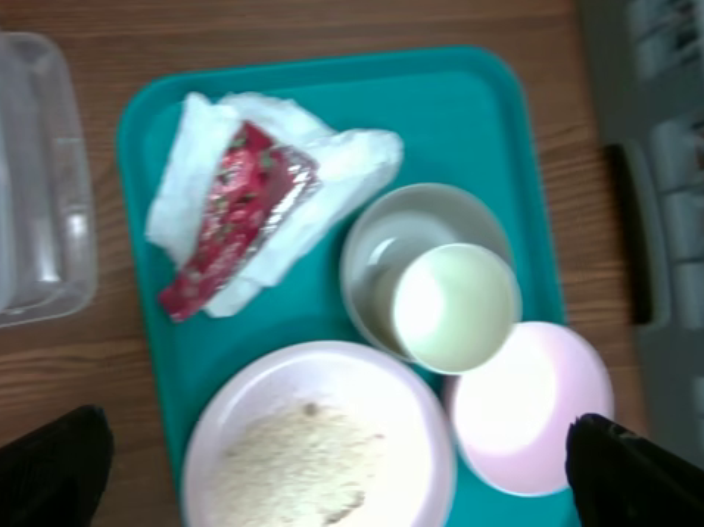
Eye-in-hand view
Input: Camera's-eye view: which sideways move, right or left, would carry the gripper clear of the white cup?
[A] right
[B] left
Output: B
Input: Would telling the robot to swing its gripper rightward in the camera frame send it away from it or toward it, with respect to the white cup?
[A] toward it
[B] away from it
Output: A
